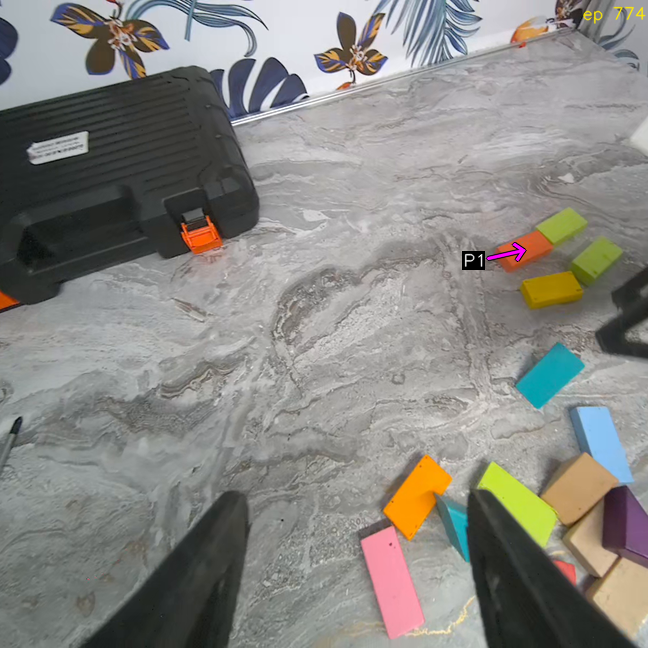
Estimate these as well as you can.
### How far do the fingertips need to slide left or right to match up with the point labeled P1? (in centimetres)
Right by 19.3 cm

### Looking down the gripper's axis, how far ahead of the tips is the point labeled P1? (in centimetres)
34.4 cm

